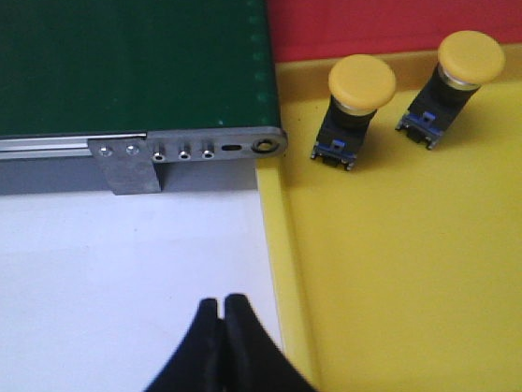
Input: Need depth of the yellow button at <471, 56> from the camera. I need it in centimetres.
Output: 27.0
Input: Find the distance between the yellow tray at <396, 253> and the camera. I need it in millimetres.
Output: 301
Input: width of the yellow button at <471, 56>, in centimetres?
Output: 3.7
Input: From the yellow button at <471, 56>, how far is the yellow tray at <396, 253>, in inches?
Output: 4.9
